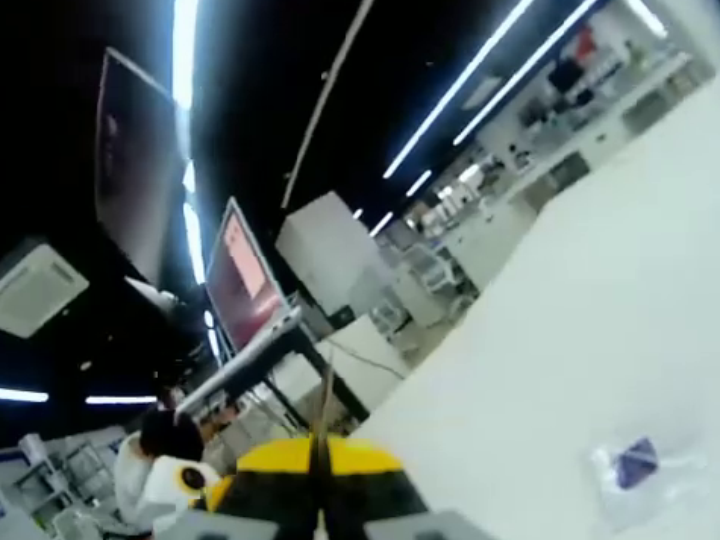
* **the spot at (504, 370) depth (from camera):** 0.28 meters.
* **distance from camera to the spot at (296, 226):** 4.64 meters.
* **sensor-to-spot at (391, 269) distance:** 4.07 meters.
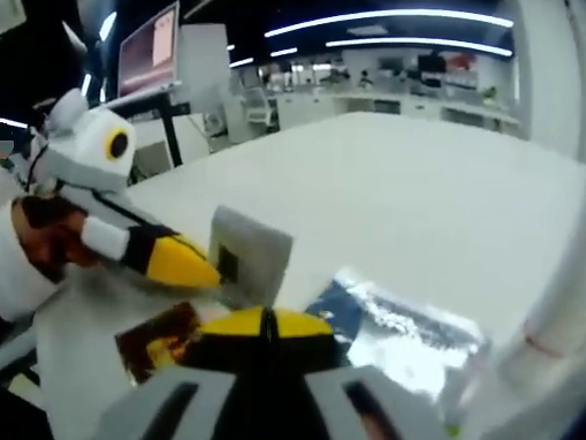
* **the smaller brown-orange packet at pixel (159, 340) depth (from camera):** 0.13 meters.
* **distance from camera to the large silver foil pack at pixel (408, 330):** 0.12 meters.
* **sensor-to-spot at (293, 23) distance:** 3.75 meters.
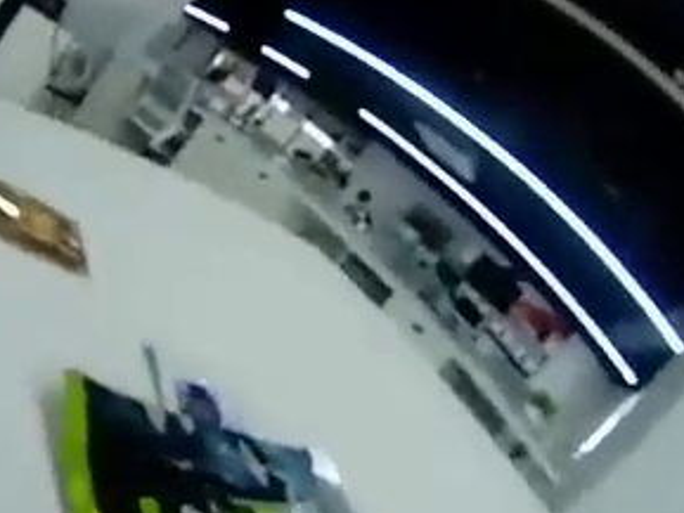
* **the green packet at pixel (159, 507) depth (from camera):** 0.13 meters.
* **distance from camera to the spot at (318, 161):** 5.37 meters.
* **sensor-to-spot at (34, 426) distance:** 0.13 meters.
